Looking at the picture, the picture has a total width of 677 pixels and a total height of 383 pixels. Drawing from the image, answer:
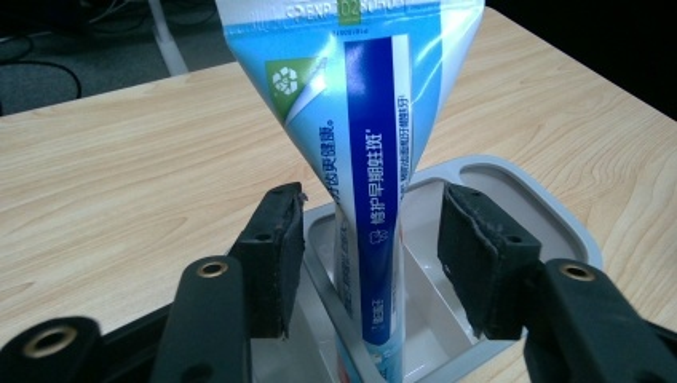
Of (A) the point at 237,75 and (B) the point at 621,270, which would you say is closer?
(B) the point at 621,270

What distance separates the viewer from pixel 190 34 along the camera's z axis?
1.457m

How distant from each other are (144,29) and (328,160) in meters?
1.725

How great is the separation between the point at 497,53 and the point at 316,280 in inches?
17.56

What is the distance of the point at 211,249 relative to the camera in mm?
246

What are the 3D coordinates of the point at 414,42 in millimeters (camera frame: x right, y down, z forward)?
(14, -27, 63)

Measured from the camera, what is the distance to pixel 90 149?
0.287 metres

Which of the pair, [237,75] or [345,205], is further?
[237,75]

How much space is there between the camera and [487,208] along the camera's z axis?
8.7cm

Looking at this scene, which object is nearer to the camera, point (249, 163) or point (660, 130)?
point (249, 163)

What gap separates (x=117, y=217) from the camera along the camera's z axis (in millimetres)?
253

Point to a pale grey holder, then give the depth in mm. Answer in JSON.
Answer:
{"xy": [559, 216], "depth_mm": 151}

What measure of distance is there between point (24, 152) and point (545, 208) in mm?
371

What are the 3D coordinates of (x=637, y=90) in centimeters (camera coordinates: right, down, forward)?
(45.0, -15.1, 51.3)

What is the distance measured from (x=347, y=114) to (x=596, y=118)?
42.9 cm

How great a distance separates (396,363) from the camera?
0.374ft

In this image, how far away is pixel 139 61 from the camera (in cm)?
132.3

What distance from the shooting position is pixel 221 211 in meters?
0.266
